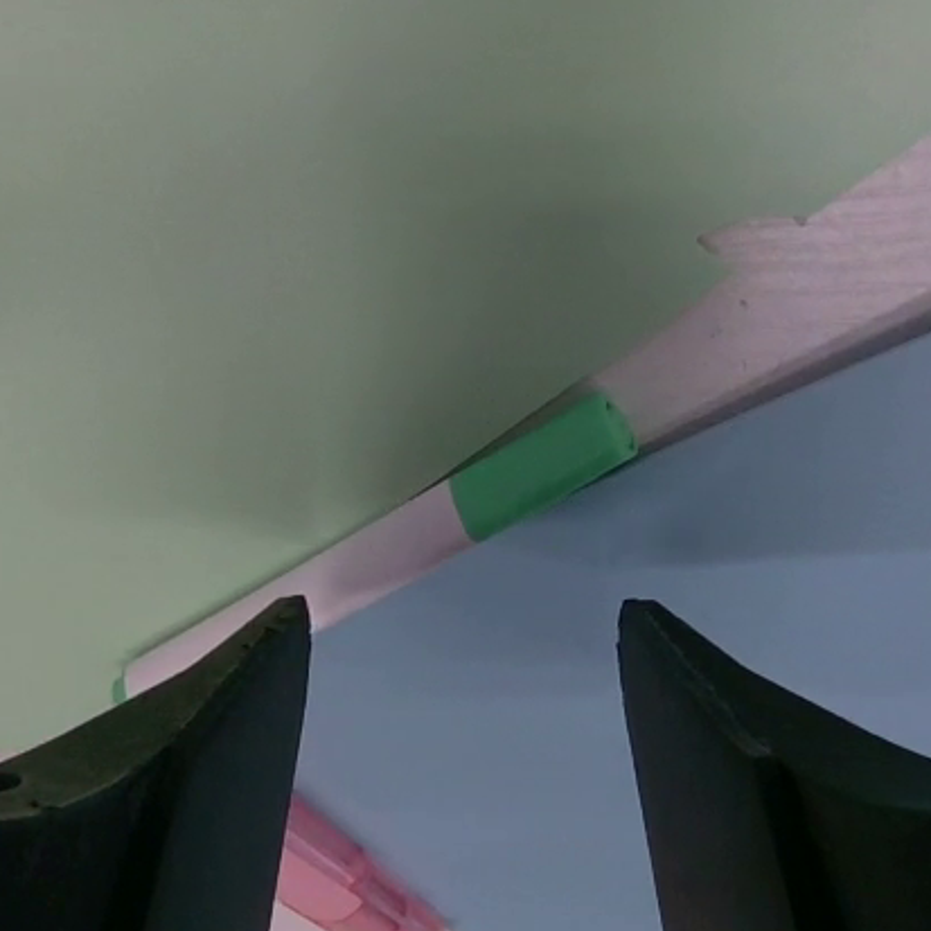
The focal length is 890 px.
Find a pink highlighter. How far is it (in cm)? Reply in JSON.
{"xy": [334, 887], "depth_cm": 21.9}
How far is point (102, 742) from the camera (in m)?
0.088
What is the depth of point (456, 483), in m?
0.149
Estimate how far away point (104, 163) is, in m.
0.125
